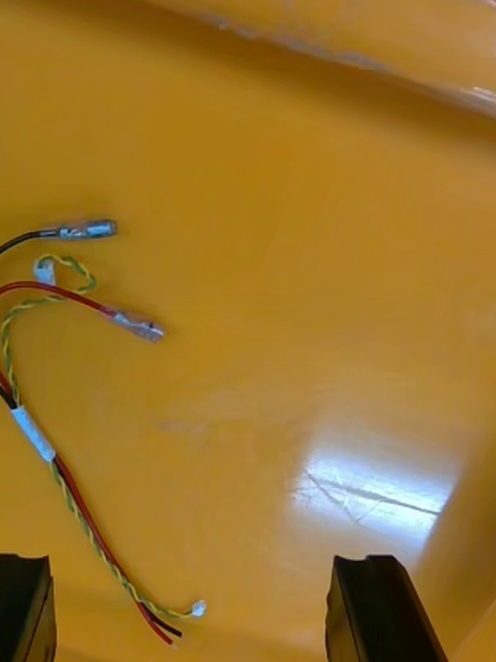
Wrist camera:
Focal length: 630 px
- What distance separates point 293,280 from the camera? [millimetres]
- Around 192 millimetres
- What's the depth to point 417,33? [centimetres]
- Around 10.1 centimetres
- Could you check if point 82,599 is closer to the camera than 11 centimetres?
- Nope
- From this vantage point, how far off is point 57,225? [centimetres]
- Around 18.4 centimetres
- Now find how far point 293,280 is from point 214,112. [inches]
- Around 2.2 inches
